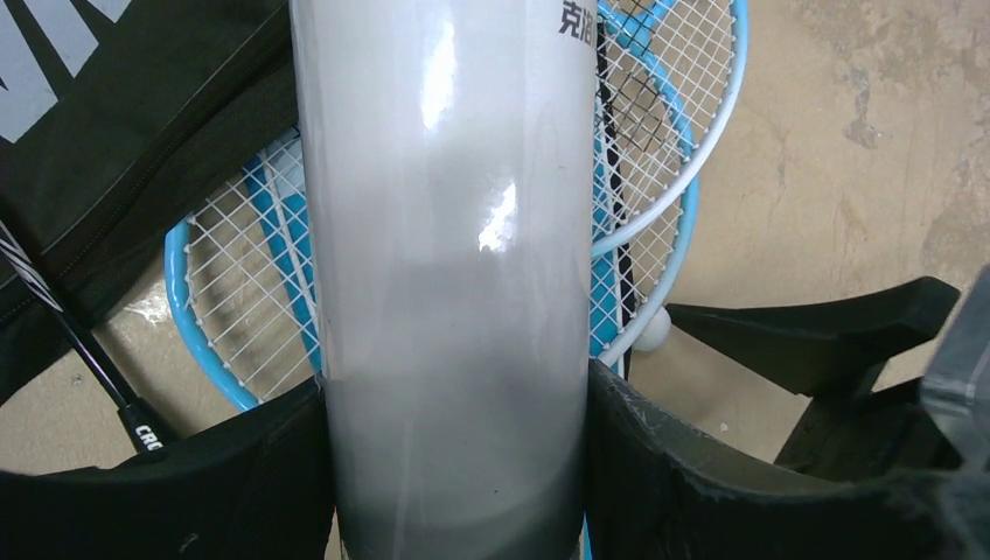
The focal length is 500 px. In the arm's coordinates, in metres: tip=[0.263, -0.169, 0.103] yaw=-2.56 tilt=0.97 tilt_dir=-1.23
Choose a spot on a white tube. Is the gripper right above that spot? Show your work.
White tube: pixel (448, 82)
Spot straight below the gripper: (476, 369)
Offset right in the image ≈ -0.026 m
Offset up in the image ≈ 0.050 m
Image right, in the arm's axes = (cos(yaw), sin(yaw)) = (cos(-2.56), sin(-2.56)) = (-0.836, -0.549)
Image up, in the arm's axes = (-sin(yaw), cos(yaw)) = (0.549, -0.836)
Move = offset right × image right + offset up × image up = -0.026 × (-0.836, -0.549) + 0.050 × (0.549, -0.836) = (0.049, -0.028) m
New position = tip + move = (0.263, -0.169) + (0.049, -0.028) = (0.312, -0.197) m
Distance to move = √(0.049² + (-0.028)²) = 0.056 m
Lined up (within 0.02 m)? 0.056 ≥ 0.02, so no
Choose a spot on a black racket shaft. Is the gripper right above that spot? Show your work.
Black racket shaft: pixel (150, 431)
Spot straight below the gripper: (476, 369)
Offset right in the image ≈ -0.102 m
Offset up in the image ≈ -0.026 m
Image right, in the arm's axes = (cos(yaw), sin(yaw)) = (cos(-2.56), sin(-2.56)) = (-0.836, -0.549)
Image up, in the arm's axes = (-sin(yaw), cos(yaw)) = (0.549, -0.836)
Move = offset right × image right + offset up × image up = -0.102 × (-0.836, -0.549) + (-0.026) × (0.549, -0.836) = (0.071, 0.078) m
New position = tip + move = (0.263, -0.169) + (0.071, 0.078) = (0.334, -0.091) m
Distance to move = √(0.071² + 0.078²) = 0.105 m
Lined up (within 0.02 m)? 0.105 ≥ 0.02, so no
